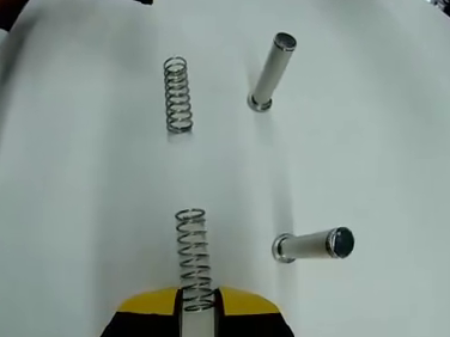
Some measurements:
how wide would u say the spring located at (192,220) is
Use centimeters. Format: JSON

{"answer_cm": 1.5}

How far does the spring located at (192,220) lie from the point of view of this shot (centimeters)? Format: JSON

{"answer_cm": 13.4}

